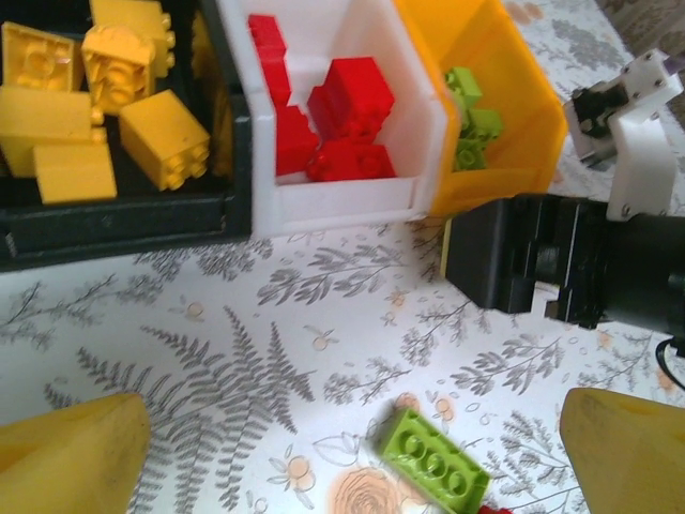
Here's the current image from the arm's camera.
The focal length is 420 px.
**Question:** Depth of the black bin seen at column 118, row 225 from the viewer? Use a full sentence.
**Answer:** The black bin seen at column 118, row 225 lies at roughly 19.2 centimeters from the camera.

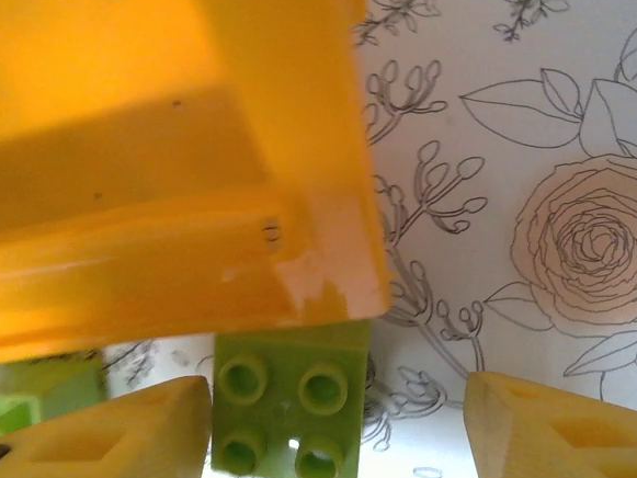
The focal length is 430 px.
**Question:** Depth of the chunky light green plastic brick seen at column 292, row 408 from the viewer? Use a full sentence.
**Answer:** The chunky light green plastic brick seen at column 292, row 408 lies at roughly 8.8 centimeters from the camera.

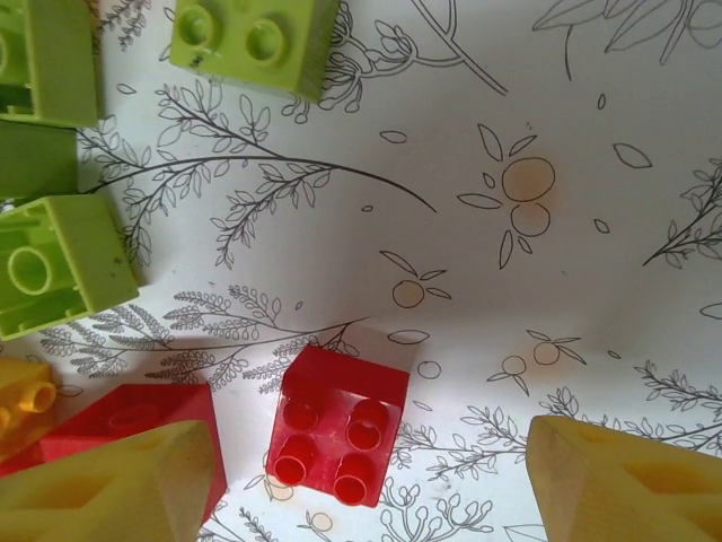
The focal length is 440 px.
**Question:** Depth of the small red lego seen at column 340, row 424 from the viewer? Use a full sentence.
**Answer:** The small red lego seen at column 340, row 424 lies at roughly 11.1 centimeters from the camera.

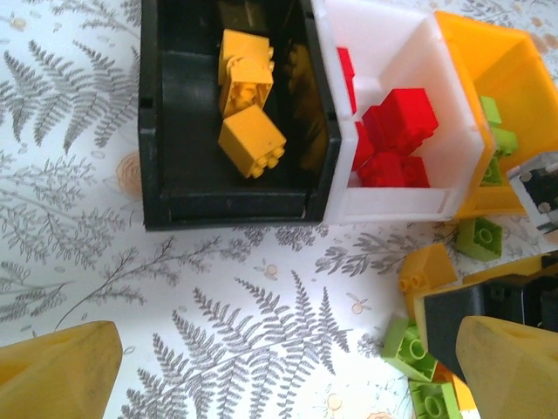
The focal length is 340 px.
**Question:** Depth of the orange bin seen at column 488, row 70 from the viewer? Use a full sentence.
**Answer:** The orange bin seen at column 488, row 70 lies at roughly 36.2 centimeters from the camera.

